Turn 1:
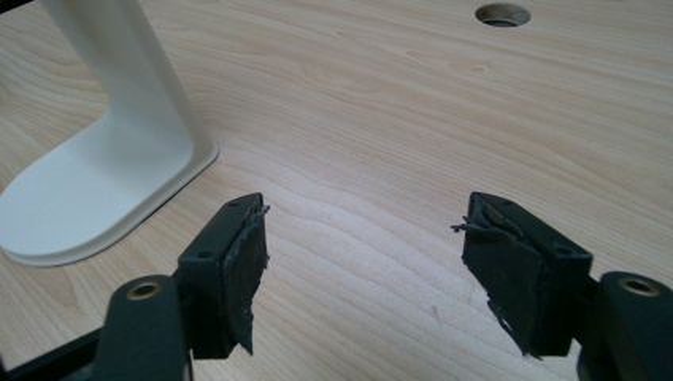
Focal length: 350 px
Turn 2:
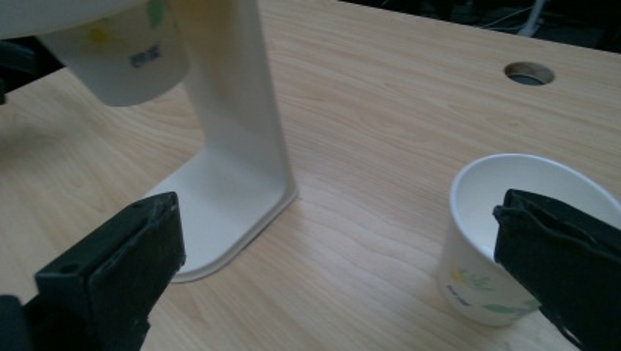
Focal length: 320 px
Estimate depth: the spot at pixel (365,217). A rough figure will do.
~245 mm
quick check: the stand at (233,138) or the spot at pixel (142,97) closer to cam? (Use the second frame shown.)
the spot at pixel (142,97)
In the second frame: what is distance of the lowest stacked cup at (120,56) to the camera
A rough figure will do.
~146 mm
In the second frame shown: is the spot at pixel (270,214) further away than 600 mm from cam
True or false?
false
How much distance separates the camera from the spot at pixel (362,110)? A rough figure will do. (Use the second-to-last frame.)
~258 mm
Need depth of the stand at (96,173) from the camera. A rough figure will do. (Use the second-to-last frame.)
~224 mm
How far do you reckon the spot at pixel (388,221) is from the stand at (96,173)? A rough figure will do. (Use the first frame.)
~191 mm
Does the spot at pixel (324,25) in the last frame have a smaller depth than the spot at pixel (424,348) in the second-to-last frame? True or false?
false
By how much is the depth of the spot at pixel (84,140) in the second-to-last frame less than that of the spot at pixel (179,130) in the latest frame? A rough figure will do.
94 mm
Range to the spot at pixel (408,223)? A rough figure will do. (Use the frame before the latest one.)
~192 mm
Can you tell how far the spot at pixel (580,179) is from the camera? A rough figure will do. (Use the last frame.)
~153 mm
